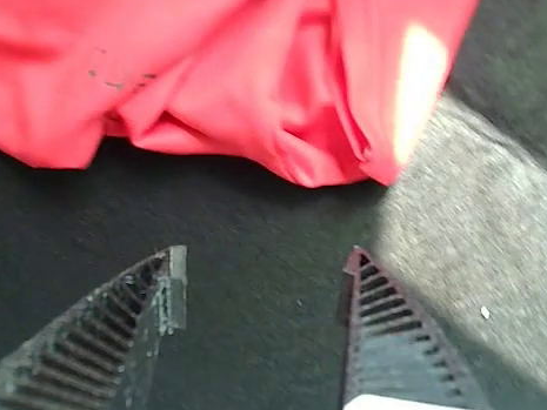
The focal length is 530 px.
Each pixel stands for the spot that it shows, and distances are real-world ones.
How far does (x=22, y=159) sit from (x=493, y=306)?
20.9 cm

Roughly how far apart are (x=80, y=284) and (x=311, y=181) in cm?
11.4

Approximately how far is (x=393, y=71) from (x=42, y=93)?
0.147 metres

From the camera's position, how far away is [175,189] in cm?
23.5

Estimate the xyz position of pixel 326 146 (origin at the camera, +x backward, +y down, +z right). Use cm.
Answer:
(-23.1, -2.5, 2.3)

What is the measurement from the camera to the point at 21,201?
0.237m

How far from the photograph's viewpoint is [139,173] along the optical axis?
0.774ft

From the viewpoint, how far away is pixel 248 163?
0.237 meters

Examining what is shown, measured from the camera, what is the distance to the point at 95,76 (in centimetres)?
21.1

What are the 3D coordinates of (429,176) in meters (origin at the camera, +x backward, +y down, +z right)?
(-0.232, -0.012, 0.066)

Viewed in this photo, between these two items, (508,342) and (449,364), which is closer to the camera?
(449,364)

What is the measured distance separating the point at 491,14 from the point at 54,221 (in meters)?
0.209

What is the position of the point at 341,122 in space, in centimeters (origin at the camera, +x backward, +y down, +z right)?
(-22.5, -3.5, 2.8)

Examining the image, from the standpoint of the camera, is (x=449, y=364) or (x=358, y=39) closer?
(x=449, y=364)

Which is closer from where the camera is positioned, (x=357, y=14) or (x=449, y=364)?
(x=449, y=364)

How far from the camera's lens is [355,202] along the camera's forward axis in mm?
234

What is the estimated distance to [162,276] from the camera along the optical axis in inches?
4.77

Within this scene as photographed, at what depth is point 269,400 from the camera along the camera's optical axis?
0.793ft

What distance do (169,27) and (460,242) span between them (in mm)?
150

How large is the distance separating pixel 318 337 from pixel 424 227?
0.066 meters

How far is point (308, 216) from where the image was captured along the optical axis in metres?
0.234
